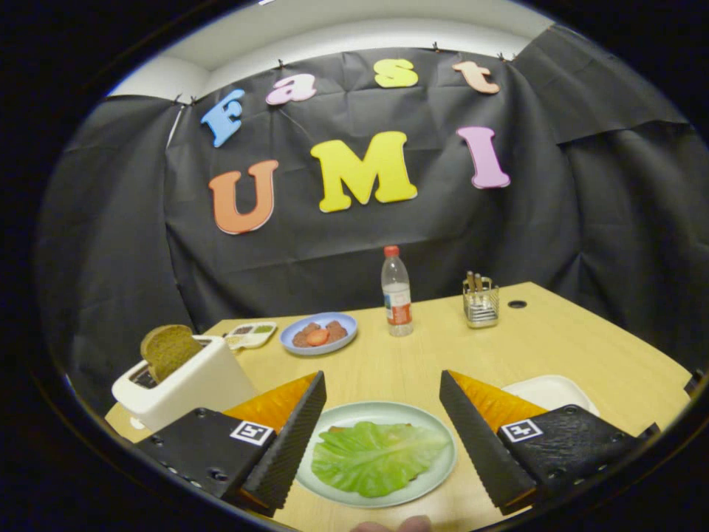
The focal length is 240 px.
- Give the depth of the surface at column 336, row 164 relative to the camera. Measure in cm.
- It's 81.2 centimeters away.
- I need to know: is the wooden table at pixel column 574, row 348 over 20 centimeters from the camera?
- yes
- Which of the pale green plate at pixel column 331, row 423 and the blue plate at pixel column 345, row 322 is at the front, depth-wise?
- The pale green plate, I think.
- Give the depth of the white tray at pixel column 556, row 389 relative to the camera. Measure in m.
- I'd estimate 0.197 meters.
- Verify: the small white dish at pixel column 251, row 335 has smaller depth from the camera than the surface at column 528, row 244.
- yes
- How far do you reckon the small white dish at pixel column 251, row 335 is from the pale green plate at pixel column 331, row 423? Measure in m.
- Roughly 0.457 meters.
